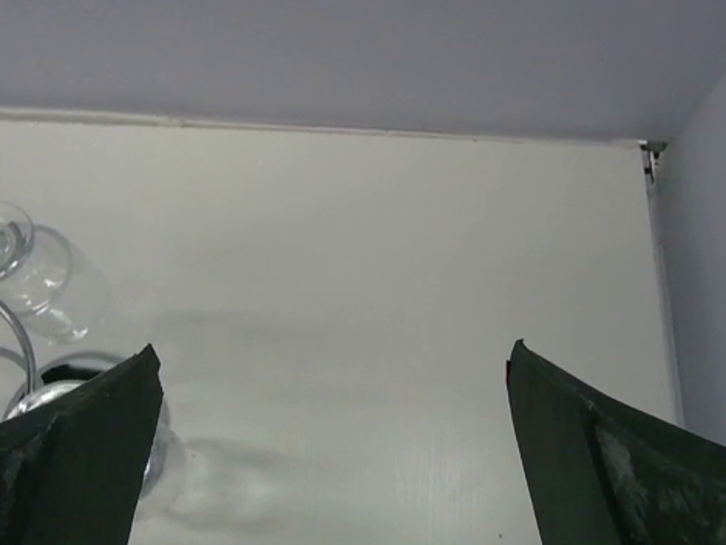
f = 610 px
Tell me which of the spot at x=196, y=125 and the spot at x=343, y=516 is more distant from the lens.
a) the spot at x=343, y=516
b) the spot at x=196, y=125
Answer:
b
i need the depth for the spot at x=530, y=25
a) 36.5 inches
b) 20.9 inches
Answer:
b
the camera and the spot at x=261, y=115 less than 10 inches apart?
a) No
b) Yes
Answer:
a
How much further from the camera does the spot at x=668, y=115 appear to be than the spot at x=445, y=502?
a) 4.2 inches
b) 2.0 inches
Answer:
a
